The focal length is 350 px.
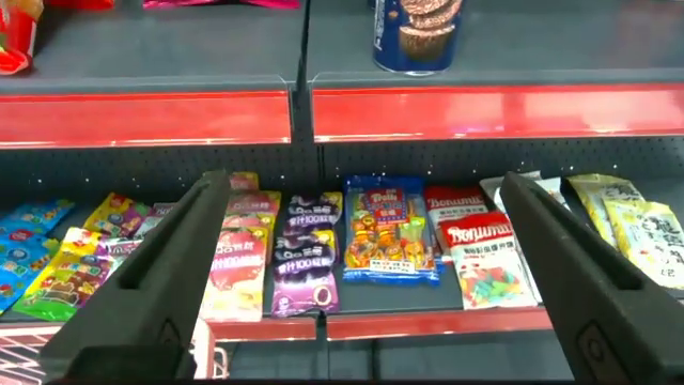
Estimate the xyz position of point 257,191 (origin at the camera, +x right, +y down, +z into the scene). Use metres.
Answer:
(-0.183, -0.021, 0.729)

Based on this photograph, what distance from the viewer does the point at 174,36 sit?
32.1 centimetres

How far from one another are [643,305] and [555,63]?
25.1cm

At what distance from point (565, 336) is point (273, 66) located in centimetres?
25.7

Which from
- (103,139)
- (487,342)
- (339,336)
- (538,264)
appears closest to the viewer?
(538,264)

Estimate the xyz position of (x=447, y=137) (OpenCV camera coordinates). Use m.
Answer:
(0.079, -0.049, 0.265)

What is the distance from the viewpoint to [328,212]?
679 millimetres

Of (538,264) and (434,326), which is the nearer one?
(538,264)

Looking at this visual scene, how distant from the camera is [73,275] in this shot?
60.9cm

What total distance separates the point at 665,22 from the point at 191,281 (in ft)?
1.514

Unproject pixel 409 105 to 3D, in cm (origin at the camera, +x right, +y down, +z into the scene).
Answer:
(4.8, -7.1, 25.4)

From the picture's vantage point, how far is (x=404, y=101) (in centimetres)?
25.2

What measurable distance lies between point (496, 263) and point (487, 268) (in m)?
0.018

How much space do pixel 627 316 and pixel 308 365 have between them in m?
0.927

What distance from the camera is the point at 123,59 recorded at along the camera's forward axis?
0.285m

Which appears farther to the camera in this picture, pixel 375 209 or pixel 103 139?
pixel 375 209

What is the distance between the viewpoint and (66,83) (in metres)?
0.255

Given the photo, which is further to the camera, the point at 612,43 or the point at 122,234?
the point at 122,234

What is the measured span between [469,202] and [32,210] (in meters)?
0.901

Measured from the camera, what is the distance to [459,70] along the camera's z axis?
259mm

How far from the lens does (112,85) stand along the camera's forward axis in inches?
9.94

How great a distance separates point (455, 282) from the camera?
23.64 inches

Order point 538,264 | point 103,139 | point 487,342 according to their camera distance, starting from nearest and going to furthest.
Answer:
point 538,264, point 103,139, point 487,342
